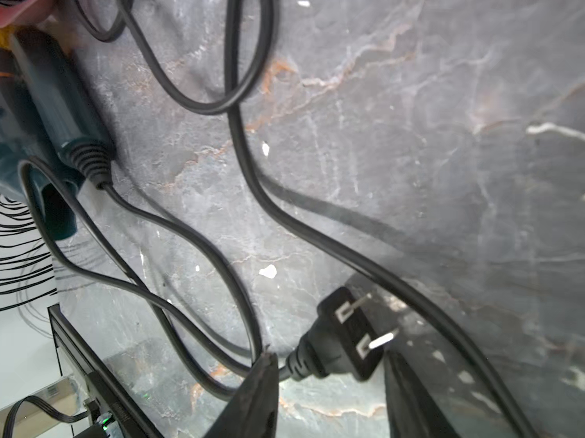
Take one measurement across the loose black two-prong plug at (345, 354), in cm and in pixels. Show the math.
Physical span: about 2.7 cm
Edges: (310, 328), (372, 374)
Span in pixels = sqrt((372 - 310)^2 + (374 - 328)^2) = 77 px
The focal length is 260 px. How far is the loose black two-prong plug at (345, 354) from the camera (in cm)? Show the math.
Distance = focal length * physical span / span in pixels = 260 * 2.7 / 77 = 9.1 cm
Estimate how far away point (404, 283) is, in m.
0.084
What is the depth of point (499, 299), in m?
0.074
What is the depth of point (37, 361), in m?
0.458
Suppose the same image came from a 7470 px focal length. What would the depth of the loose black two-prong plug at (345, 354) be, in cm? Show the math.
Distance = focal length * physical span / span in pixels = 7470 * 2.7 / 77 = 261.9 cm
